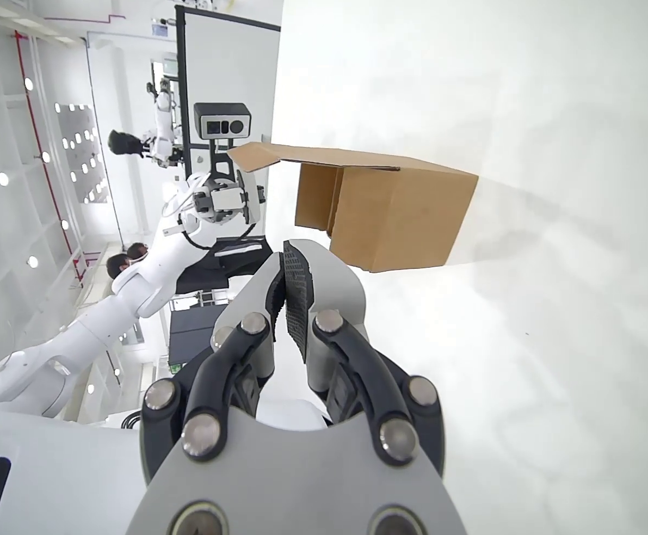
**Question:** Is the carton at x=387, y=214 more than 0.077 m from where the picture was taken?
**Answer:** Yes

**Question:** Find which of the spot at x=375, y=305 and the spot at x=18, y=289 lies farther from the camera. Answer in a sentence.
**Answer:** It would be the spot at x=18, y=289.

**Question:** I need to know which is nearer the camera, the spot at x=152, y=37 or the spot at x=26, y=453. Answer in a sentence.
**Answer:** That would be the spot at x=26, y=453.

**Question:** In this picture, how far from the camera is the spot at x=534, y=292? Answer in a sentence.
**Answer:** I'd say 0.18 m.

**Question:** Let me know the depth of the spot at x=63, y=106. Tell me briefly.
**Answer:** 4.07 m or so.

